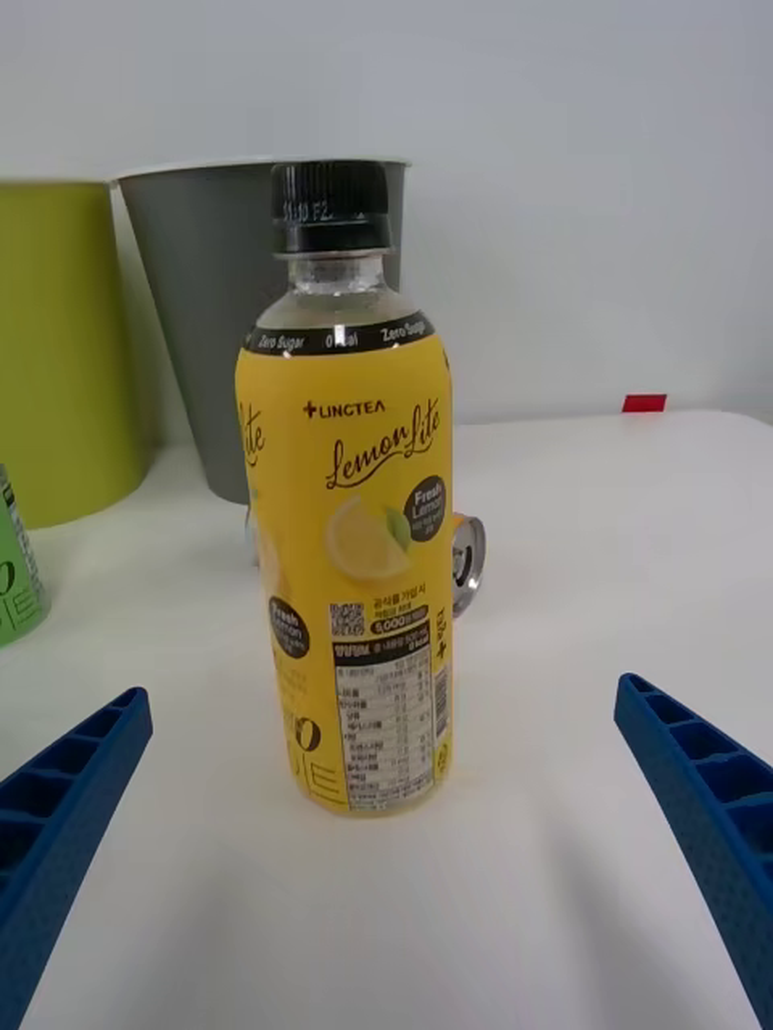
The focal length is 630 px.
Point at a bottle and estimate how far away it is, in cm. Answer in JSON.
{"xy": [345, 412], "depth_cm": 15.8}
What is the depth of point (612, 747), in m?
0.251
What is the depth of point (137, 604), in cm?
36.4
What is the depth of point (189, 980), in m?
0.180
